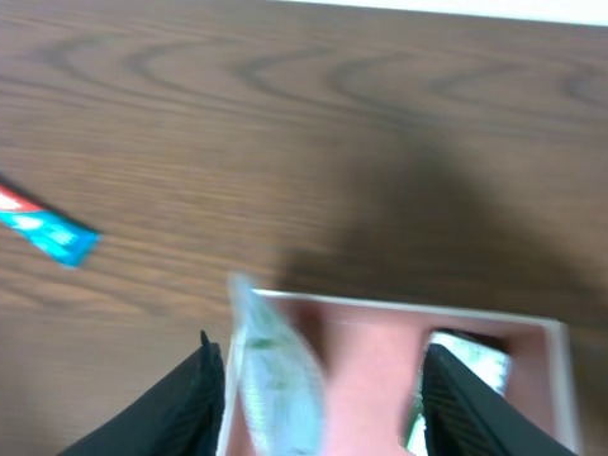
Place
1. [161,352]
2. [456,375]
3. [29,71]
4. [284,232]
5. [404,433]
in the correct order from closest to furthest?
1. [456,375]
2. [404,433]
3. [161,352]
4. [284,232]
5. [29,71]

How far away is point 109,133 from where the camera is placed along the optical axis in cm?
39.3

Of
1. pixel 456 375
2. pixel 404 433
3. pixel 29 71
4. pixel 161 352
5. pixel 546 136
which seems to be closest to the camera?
pixel 456 375

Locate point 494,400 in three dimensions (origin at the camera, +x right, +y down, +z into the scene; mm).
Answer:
(32, 29, 67)

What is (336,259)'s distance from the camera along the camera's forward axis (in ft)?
1.137

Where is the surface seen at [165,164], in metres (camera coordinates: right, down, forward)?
(-0.126, -0.059, 0.381)

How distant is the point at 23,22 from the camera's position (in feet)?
1.451

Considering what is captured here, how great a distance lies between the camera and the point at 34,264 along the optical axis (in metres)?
0.350

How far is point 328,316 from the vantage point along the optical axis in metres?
0.322

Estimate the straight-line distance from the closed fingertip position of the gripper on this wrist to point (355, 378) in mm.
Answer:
233

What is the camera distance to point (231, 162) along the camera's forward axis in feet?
1.246

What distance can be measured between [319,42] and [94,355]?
1.176 ft

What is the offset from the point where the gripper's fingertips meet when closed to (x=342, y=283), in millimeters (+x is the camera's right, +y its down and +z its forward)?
(28, 11, 244)

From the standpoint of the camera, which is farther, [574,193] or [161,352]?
[574,193]

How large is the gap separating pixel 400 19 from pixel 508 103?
147 mm

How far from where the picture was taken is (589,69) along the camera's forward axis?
41.3cm

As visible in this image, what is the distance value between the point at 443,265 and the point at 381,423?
13.5 cm

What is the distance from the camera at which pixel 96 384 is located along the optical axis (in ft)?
1.037

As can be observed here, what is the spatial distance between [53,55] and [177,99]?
0.469 feet

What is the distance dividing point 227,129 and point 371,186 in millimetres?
147

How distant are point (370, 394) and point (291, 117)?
0.256 metres

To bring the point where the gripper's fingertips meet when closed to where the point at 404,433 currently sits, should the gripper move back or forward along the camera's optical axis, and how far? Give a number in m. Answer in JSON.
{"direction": "forward", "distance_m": 0.194}

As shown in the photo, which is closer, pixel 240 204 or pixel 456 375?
pixel 456 375

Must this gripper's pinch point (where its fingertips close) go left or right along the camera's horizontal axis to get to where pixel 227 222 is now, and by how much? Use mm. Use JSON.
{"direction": "left", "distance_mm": 70}

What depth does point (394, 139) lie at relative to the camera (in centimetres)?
38.6

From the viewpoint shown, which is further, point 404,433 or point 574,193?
point 574,193

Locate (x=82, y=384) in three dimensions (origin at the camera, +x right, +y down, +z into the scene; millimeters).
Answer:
(-166, 118, 316)
